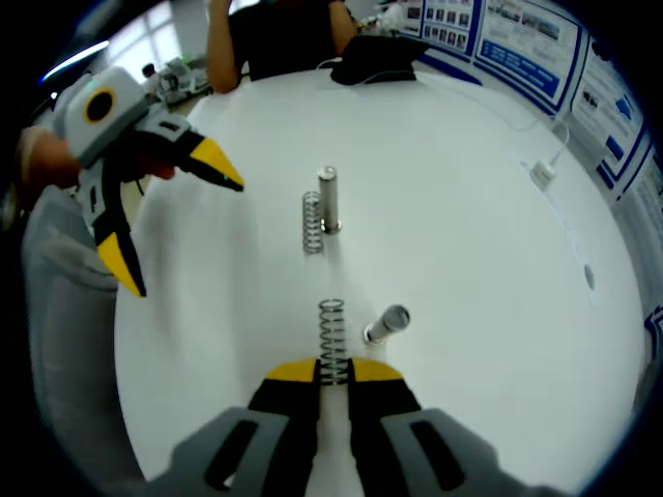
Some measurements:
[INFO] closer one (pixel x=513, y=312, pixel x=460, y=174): Pixel x=513, y=312.
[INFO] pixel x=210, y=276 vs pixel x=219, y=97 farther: Pixel x=219, y=97.
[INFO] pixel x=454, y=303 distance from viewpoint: 5.6 inches.
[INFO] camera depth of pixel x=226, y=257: 6.5 inches.
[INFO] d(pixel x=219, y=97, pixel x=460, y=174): 21.4 inches.
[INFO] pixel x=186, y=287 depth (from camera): 6.0 inches.
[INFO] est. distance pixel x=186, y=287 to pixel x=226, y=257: 1.8 inches.
